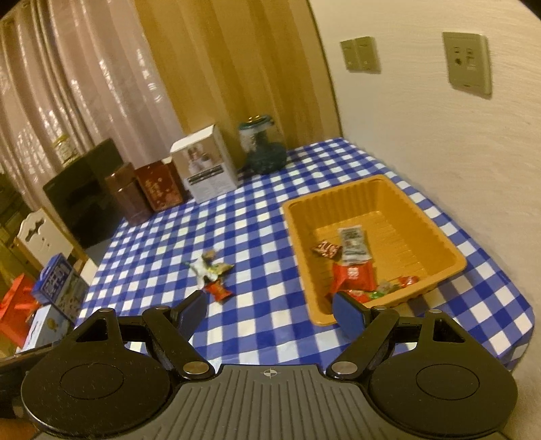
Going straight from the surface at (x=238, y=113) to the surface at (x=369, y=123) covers 39.4 centimeters.
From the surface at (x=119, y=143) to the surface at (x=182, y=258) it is 139.5 centimeters.
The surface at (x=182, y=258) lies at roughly 55.1 centimeters from the camera.
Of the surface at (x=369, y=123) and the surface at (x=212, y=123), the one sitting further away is the surface at (x=212, y=123).
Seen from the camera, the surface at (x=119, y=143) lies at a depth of 144.2 centimeters.
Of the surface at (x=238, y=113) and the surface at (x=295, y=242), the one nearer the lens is the surface at (x=295, y=242).
